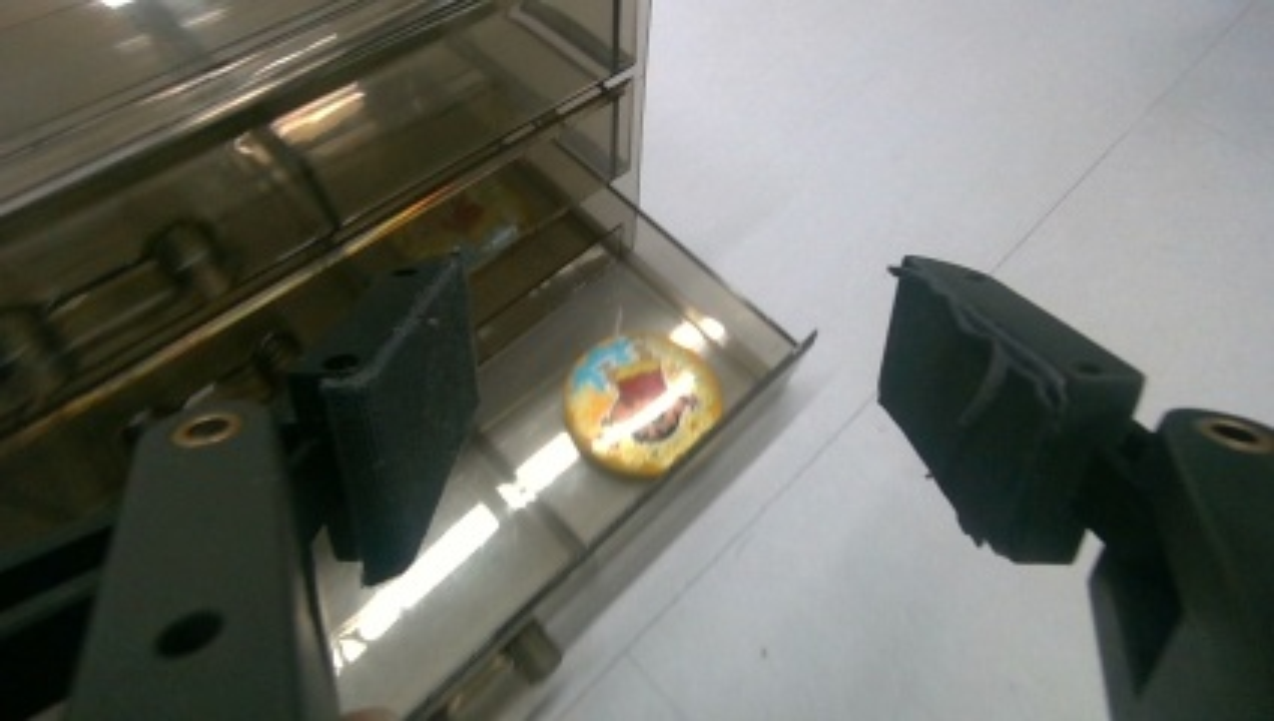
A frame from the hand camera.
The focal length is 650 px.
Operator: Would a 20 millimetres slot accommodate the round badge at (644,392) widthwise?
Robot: No
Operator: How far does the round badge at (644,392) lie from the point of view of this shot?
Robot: 184 millimetres or so.
